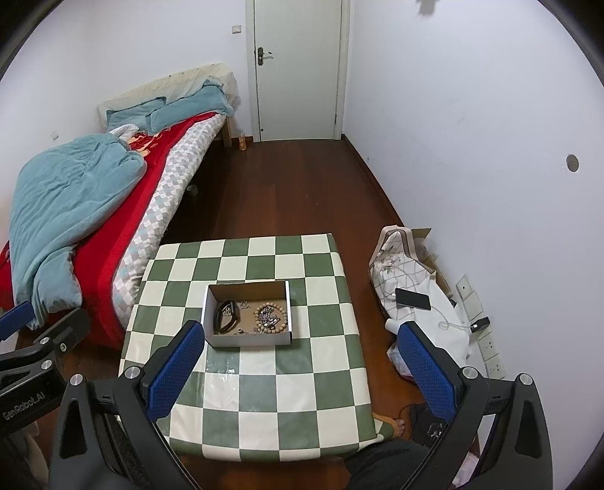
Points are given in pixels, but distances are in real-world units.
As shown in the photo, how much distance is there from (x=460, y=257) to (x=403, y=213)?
544 mm

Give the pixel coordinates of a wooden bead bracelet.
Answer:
(271, 319)

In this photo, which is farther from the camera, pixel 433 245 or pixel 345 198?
pixel 345 198

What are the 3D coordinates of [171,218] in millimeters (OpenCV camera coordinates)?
(-516, -148, 818)

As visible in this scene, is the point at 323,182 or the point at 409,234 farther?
the point at 323,182

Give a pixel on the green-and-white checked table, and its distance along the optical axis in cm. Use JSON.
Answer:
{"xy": [264, 392], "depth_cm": 39.4}

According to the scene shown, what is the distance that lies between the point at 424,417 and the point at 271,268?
801 mm

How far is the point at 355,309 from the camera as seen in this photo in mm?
1004

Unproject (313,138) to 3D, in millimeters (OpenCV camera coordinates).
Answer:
(137, -1254, 2258)

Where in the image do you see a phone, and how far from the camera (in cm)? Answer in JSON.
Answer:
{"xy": [413, 299], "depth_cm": 79.9}

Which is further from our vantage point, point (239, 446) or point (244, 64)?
point (244, 64)

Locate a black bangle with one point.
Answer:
(225,316)

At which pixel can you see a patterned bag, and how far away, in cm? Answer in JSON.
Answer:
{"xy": [396, 260], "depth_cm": 92.1}

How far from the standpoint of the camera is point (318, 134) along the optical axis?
2.220 m

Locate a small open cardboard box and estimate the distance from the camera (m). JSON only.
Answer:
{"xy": [247, 339], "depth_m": 0.426}

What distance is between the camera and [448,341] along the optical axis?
0.625 metres

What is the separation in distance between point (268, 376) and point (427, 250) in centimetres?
94.2

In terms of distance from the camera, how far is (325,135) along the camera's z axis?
7.328 feet

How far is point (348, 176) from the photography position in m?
1.757

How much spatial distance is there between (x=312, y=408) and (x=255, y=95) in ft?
7.764

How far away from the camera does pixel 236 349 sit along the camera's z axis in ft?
1.483

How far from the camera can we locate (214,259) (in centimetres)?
61.1

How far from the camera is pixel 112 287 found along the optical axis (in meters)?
0.502
